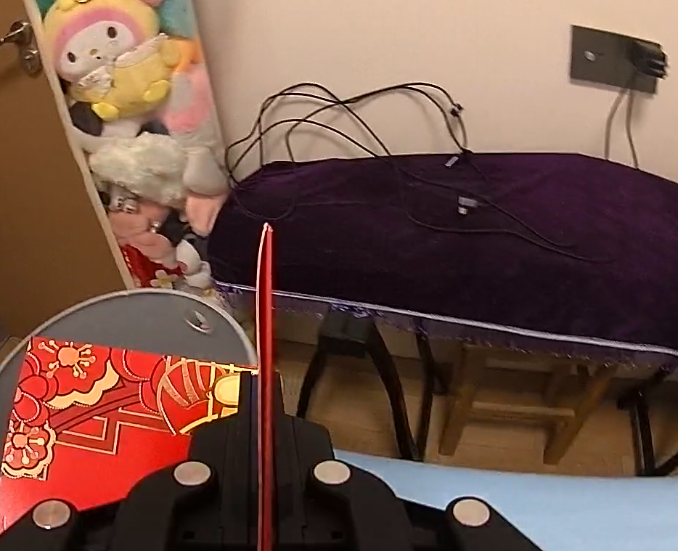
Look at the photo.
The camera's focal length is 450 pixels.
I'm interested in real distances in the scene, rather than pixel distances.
The straight-line distance between the point at x=321, y=467 and the point at x=31, y=149 is 39 inches.
The point at x=321, y=467 sits 3 inches from the camera.
The point at x=515, y=282 has a depth from the camera of 21 inches.
From the look of it, the point at x=31, y=149 is 30 inches from the camera.
Along the camera's viewing axis, the point at x=213, y=356 is 14 inches out.
